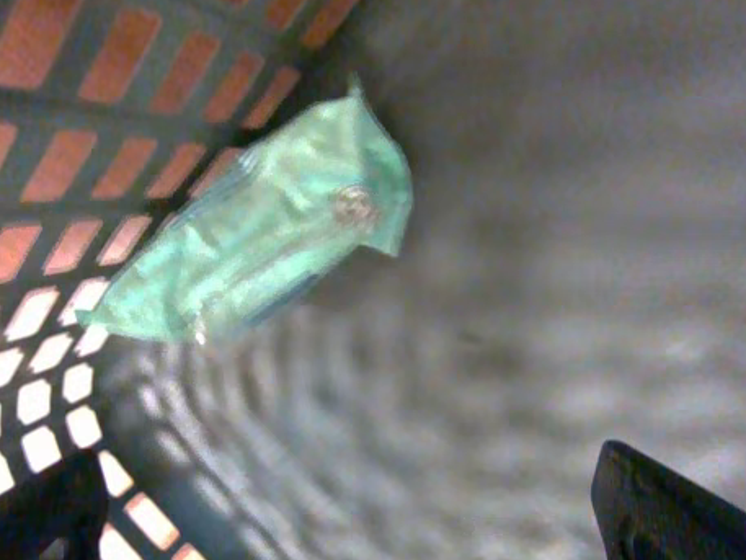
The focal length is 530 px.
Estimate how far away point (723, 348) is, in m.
0.181
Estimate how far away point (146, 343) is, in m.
0.269
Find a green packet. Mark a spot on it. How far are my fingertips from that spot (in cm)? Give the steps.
Where the fingertips would meet: at (347, 474), depth ≈ 9.5 cm
Green packet: at (307, 201), depth ≈ 17.2 cm
Ahead = object depth - fingertip depth = 17.2 - 9.5 = 7.7 cm
Right of the fingertips ≈ -1.4 cm
Down from the fingertips ≈ -6.1 cm
Total distance = √(ahead² + right² + down²) = √(7.7² + (-1.4)² + (-6.1)²) = 9.9 cm
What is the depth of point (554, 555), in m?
0.224
